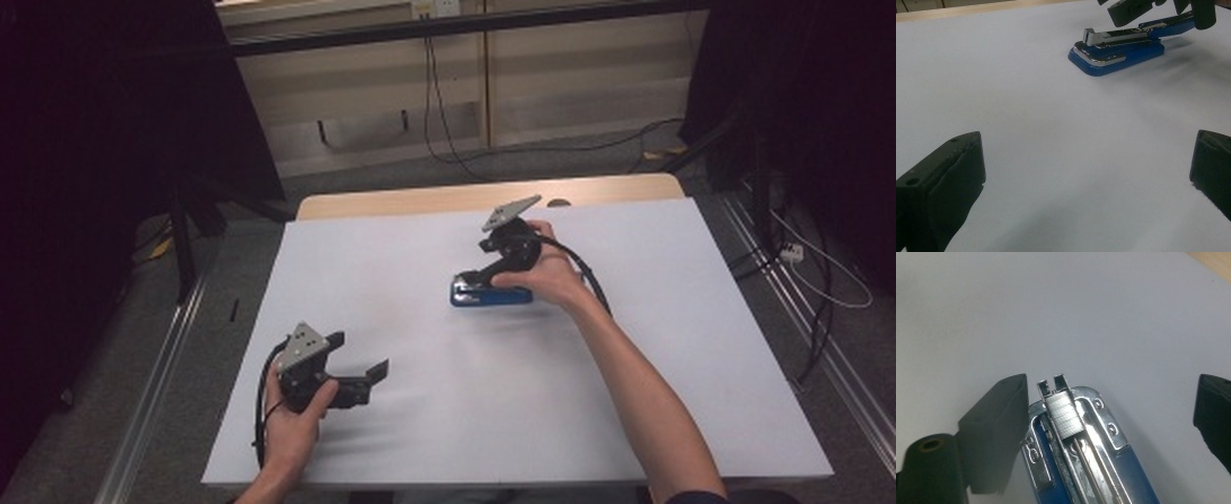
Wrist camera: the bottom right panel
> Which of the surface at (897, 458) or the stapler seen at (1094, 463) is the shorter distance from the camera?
stapler seen at (1094, 463)
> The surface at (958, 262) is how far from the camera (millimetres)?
276
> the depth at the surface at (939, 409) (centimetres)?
17.4
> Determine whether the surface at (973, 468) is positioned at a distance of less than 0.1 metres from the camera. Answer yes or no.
yes
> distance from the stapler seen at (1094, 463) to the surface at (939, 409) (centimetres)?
11.5
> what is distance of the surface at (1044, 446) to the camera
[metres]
0.132
